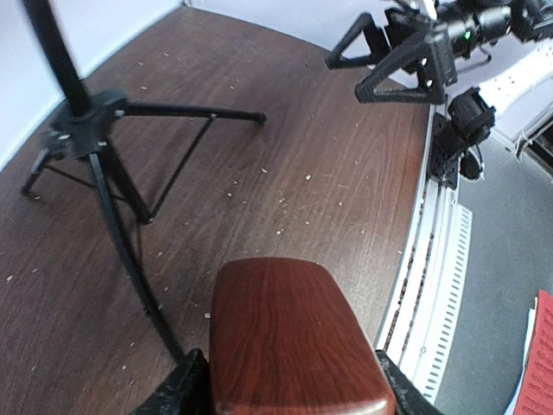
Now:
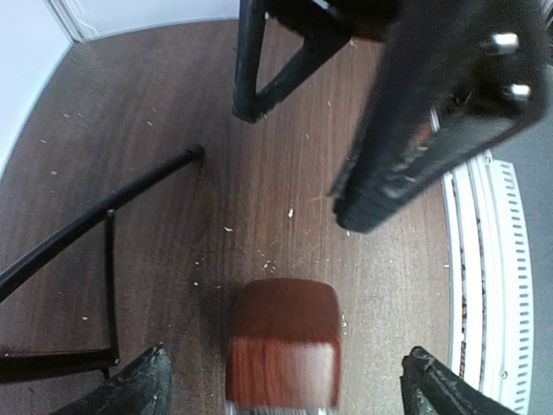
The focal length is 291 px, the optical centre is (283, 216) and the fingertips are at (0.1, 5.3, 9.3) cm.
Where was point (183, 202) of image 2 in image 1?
[240, 143]
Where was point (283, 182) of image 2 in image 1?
[310, 158]
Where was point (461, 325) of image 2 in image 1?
[399, 298]
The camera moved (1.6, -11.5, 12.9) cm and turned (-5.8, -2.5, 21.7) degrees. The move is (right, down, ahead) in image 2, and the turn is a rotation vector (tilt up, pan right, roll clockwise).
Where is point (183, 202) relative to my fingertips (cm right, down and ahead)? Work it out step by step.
Match in image 1: (240, 143)
Lens distortion: small
Without the rotation = (240, 143) rotated by (5.8, 2.5, -21.7) degrees = (222, 132)
Parallax in y = 132 − 202 = -70 px
Pixels from centre = 132 − 216 = -84 px
Depth = (focal length × move down − pixels from centre × move ahead) ÷ parallax = (291 × (-11.5) − (-84) × 12.9) ÷ (-70) = (-3346.5 − (-1083.6)) ÷ (-70) = -2262.9 ÷ (-70) = 32.3 cm
Right of the camera ≈ -11.6 cm
Down from the camera ≈ -1.6 cm
Offset = (right, down, depth) − fingertips = (-11.6, -1.6, 32.3) − (0.1, 5.3, 9.3) = (-11.7, -6.9, 23.0) cm
Between the fingers? no
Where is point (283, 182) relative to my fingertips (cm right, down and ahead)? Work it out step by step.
Match in image 1: (310, 158)
Lens distortion: small
Without the rotation = (310, 158) rotated by (5.8, 2.5, -21.7) degrees = (294, 119)
Parallax in y = 119 − 182 = -63 px
Pixels from centre = 119 − 216 = -97 px
Depth = (focal length × move down − pixels from centre × move ahead) ÷ parallax = (291 × (-11.5) − (-97) × 12.9) ÷ (-63) = (-3346.5 − (-1251.3)) ÷ (-63) = -2095.2 ÷ (-63) = 33.3 cm
Right of the camera = (x − centre x) × depth ÷ focal length = (283 − 283) × 33.3 ÷ 291 = 0.0 cm
Down from the camera = (y − centre y) × depth ÷ focal length = (182 − 216) × 33.3 ÷ 291 = -3.9 cm
Offset = (right, down, depth) − fingertips = (0.0, -3.9, 33.3) − (0.1, 5.3, 9.3) = (-0.1, -9.2, 24.0) cm
Between the fingers? no
